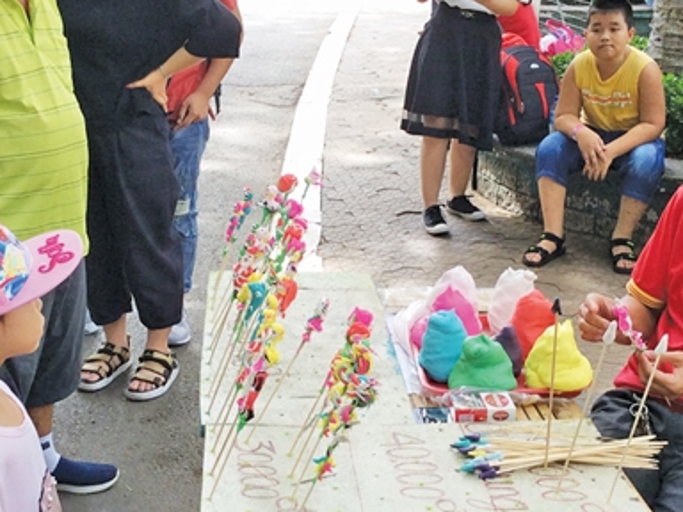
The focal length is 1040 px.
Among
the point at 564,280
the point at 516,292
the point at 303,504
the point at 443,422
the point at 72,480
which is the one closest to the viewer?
the point at 303,504

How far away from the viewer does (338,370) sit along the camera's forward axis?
2030 mm

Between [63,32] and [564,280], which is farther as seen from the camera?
[564,280]

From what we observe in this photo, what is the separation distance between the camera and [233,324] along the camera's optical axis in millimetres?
2518

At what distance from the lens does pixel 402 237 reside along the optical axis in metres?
5.55

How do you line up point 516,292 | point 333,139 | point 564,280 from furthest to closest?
point 333,139 → point 564,280 → point 516,292

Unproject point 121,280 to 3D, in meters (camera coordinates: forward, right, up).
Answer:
(3.83, -0.81, -0.09)

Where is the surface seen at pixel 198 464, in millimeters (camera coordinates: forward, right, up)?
(3517, -487, -710)

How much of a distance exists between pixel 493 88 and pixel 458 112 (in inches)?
8.6

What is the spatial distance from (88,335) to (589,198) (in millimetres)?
2654

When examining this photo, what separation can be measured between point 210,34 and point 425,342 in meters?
1.51

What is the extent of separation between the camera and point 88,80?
3.43 meters

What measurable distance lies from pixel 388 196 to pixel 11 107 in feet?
12.4

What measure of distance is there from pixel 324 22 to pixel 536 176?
849 centimetres

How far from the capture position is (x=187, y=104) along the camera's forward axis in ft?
12.6

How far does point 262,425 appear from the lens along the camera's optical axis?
2216 mm

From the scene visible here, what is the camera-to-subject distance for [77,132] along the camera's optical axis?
2.83m

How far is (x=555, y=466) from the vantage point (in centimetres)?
207

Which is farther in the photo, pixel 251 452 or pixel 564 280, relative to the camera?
pixel 564 280

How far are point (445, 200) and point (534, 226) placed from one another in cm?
64

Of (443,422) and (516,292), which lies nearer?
(443,422)

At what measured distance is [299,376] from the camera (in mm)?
2445

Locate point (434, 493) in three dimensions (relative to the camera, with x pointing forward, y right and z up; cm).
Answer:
(196, 18, -45)
